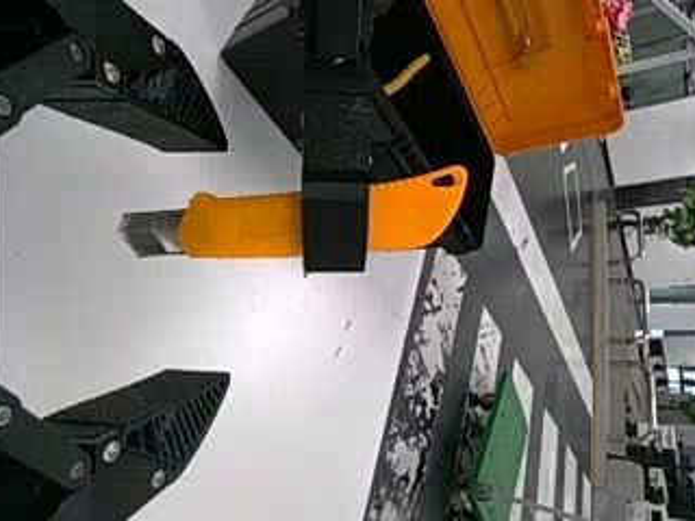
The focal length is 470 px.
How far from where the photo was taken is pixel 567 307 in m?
5.251

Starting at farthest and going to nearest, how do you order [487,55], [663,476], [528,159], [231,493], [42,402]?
[663,476] → [528,159] → [487,55] → [231,493] → [42,402]

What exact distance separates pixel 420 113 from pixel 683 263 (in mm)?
11231

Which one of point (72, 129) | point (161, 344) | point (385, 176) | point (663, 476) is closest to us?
point (72, 129)

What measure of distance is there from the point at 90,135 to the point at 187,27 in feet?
0.492

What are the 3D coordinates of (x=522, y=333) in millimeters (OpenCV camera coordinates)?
(1420, 592, 3718)

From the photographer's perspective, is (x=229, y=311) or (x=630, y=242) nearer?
(x=229, y=311)

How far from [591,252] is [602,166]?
113.20 inches

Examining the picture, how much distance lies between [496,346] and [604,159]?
7712mm

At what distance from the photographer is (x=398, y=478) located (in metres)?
2.028

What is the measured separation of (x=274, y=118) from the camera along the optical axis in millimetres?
514

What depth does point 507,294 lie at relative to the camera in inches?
137.33

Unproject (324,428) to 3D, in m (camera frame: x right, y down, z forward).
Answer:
(-0.025, 0.193, 0.545)

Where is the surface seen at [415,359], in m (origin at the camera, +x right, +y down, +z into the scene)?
(0.330, 0.473, 2.241)

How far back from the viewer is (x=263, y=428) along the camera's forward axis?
47.3 cm

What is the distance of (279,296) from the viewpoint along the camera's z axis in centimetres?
50.9

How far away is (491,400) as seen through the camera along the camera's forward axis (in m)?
2.863

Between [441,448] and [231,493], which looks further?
[441,448]

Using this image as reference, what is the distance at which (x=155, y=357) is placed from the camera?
0.391 m

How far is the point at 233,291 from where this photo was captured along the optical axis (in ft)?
1.508

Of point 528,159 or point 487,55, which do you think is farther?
point 528,159

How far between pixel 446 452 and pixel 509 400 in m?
0.558

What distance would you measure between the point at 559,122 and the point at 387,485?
1733mm
